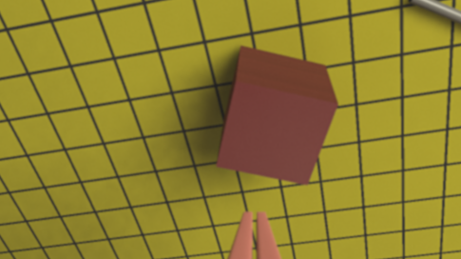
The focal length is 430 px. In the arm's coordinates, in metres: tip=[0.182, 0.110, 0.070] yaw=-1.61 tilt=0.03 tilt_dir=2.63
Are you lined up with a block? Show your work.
Block: at (276, 116)
Spot straight below the gripper: (256, 141)
Offset right in the picture ~ 0.008 m
Offset up in the picture ~ 0.010 m
Picture right, in the arm's axes = (cos(yaw), sin(yaw)) = (cos(-1.61), sin(-1.61)) = (-0.039, -0.999)
Picture up, in the arm's axes = (-sin(yaw), cos(yaw)) = (0.999, -0.039)
Move = offset right * picture right + offset up * picture up = 0.008 * (-0.039, -0.999) + 0.010 * (0.999, -0.039) = (0.010, -0.008) m
New position = tip + move = (0.182, 0.110) + (0.010, -0.008) = (0.192, 0.102) m
Length of the move = sqrt(0.010**2 + (-0.008)**2) = 0.013 m
Lined up (within 0.02 m)? 0.013 < 0.02, so yes
